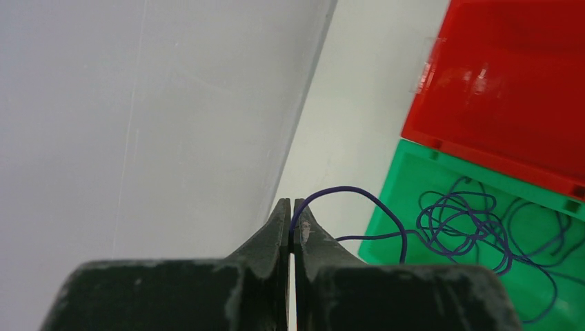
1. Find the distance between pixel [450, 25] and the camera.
approximately 23.2 centimeters
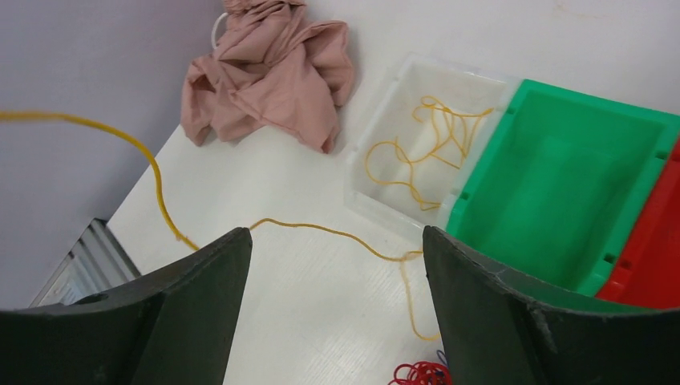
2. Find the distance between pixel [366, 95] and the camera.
approximately 47.3 centimeters
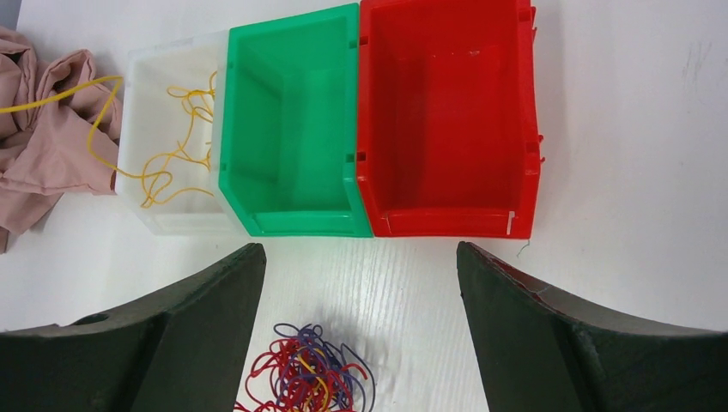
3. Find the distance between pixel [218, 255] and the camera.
approximately 39.4 centimeters
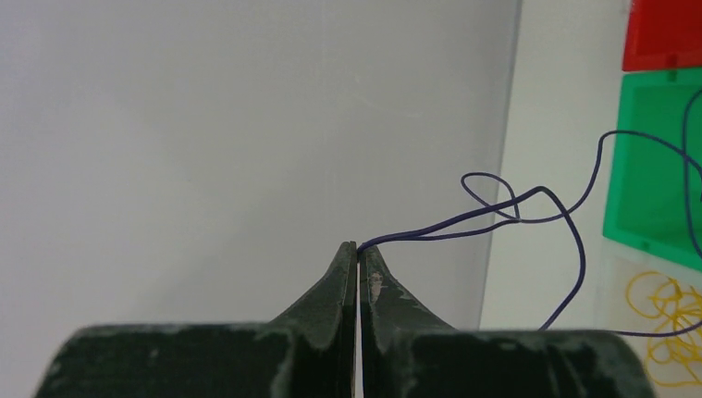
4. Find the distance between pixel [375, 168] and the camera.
approximately 51.9 centimeters
